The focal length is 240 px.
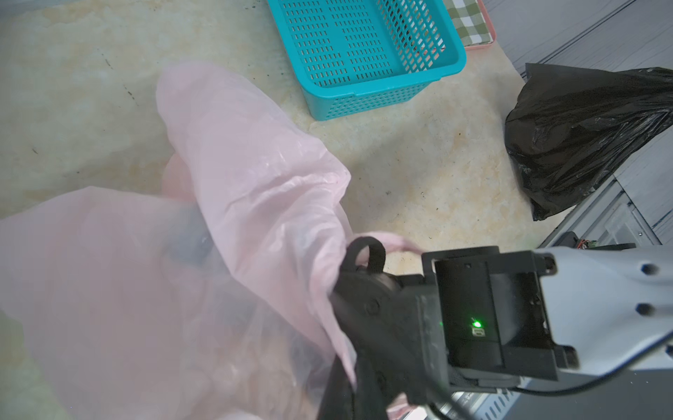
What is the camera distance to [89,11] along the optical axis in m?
0.333

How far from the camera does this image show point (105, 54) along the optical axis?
1.069 feet

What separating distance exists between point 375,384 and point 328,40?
0.488 metres

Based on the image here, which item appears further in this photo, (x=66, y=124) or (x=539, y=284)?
(x=66, y=124)

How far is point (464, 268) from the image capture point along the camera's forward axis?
0.145m

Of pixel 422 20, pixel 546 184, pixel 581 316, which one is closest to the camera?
pixel 581 316

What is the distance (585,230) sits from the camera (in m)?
0.484

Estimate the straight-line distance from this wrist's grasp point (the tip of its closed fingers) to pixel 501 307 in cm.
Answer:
9.6

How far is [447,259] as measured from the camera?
15.1 cm

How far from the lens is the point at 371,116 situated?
412mm

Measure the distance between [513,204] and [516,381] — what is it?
405 mm

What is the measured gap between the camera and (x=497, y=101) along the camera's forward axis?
0.500m

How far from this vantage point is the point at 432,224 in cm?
40.1

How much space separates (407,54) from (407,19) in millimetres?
49

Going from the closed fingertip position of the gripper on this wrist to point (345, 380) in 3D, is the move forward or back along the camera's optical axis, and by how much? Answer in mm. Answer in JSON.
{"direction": "back", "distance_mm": 21}

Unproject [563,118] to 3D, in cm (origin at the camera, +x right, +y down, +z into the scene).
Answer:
(36.8, -15.9, 39.2)

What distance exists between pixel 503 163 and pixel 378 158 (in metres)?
0.270

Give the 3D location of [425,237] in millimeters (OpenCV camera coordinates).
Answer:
(137, 28, 392)

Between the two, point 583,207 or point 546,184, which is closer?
point 546,184

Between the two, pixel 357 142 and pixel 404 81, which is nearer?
pixel 404 81

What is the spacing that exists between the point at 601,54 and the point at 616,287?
0.638 metres

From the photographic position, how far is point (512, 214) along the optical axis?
45.0 cm

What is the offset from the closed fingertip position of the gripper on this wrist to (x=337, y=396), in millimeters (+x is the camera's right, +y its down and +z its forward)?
(-2, -3, -28)

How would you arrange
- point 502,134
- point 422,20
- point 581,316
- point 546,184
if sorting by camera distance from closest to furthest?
point 581,316
point 422,20
point 546,184
point 502,134

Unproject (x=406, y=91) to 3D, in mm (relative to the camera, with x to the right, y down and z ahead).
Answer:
(104, -195, 383)

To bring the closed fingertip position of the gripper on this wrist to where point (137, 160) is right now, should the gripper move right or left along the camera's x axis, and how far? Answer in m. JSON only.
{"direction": "left", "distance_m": 0.271}

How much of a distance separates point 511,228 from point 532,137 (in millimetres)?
163
